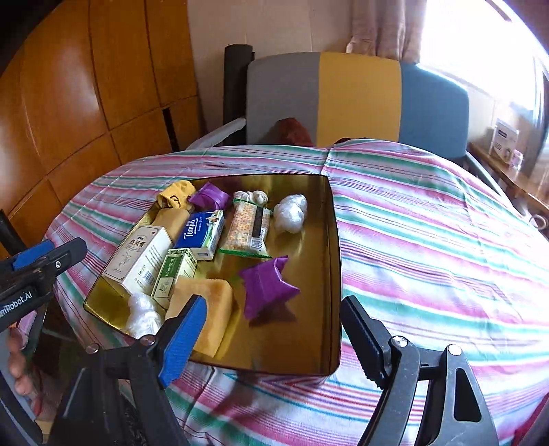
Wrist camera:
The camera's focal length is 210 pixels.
How far are point [341, 143] and point [222, 278] from each other?
[a] 48.9 cm
[b] 106.8 cm
[c] 22.4 cm
[d] 233.0 cm
a
how far away is point [222, 278] from the camera in this shot
[a] 39.6 cm
[b] 98.3 cm
[c] 62.4 cm
[d] 25.2 cm
d
From the camera, how far is point [237, 417]?
[a] 25.7 cm
[b] 13.5 cm
b
